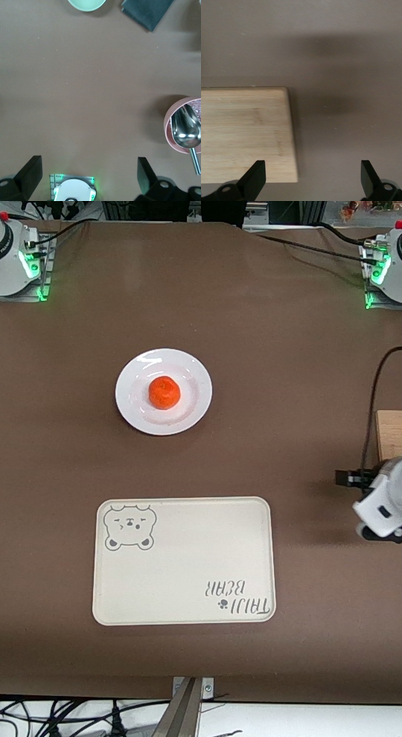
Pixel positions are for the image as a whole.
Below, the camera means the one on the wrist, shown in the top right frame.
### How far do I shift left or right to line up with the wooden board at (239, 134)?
158 millimeters left

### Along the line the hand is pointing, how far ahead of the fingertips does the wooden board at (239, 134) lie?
155 millimeters

